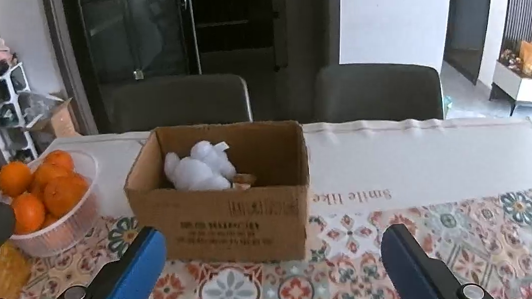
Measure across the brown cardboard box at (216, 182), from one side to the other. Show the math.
True span ~ 20.6 cm
Edge pixels: (216, 124), (218, 262)
Apparent span = sqrt((218 - 216)**2 + (262 - 124)**2) = 138 px
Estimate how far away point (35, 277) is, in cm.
38.5
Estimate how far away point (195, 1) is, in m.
3.02
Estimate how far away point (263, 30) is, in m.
3.19
